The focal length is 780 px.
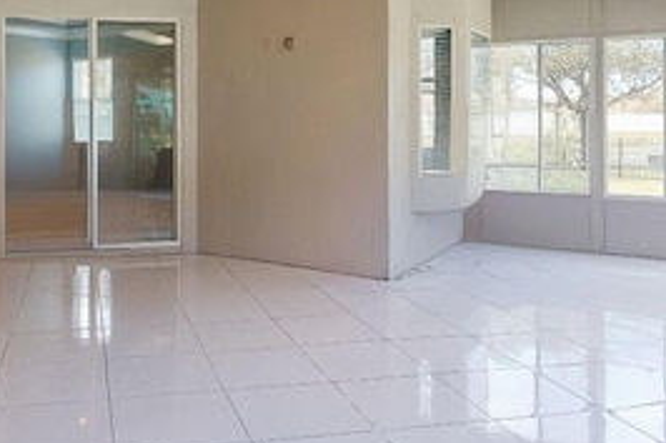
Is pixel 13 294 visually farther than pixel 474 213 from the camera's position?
No

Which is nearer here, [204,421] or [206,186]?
[204,421]

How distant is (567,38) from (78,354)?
19.8ft

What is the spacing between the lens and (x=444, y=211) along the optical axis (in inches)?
287

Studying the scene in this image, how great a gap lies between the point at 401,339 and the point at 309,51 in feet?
9.34

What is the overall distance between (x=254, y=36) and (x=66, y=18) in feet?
6.04

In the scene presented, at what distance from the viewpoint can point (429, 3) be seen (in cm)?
686

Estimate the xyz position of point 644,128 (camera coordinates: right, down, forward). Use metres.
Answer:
(3.08, -0.98, 8.26)

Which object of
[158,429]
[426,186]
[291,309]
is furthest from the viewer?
[426,186]

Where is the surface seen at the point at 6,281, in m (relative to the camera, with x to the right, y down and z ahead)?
(-2.71, 0.50, 6.30)

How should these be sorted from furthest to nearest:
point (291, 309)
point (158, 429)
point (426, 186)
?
1. point (426, 186)
2. point (291, 309)
3. point (158, 429)

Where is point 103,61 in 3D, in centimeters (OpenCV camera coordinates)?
(-227, -158, 736)

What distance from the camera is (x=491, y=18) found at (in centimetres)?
837

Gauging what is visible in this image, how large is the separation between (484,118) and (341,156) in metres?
1.97

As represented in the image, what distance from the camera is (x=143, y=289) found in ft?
20.4

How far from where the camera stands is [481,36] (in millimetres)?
7710

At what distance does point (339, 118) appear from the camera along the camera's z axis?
22.1 ft

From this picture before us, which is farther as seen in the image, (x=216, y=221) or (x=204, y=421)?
(x=216, y=221)

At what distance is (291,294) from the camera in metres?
6.23

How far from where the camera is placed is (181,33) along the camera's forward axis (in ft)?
24.3

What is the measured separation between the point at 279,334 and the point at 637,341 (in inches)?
88.6

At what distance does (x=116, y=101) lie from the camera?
7.46 meters

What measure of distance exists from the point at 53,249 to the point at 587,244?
17.8 feet
